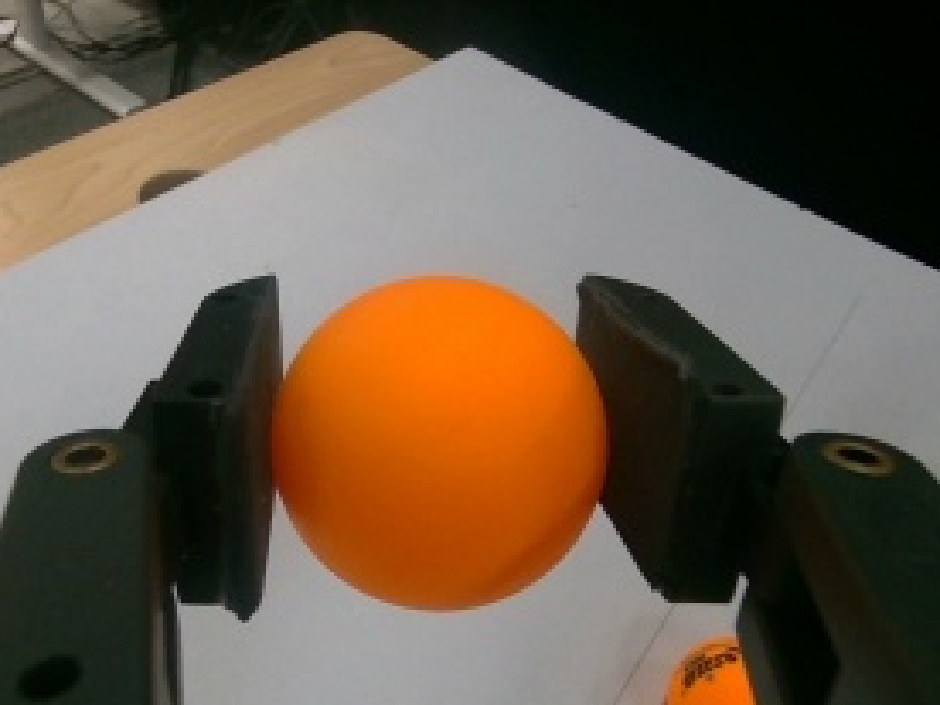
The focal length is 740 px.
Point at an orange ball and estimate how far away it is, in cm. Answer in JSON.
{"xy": [437, 430], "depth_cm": 8.6}
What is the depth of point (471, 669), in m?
0.23
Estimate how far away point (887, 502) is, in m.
0.07
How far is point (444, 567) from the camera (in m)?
0.09
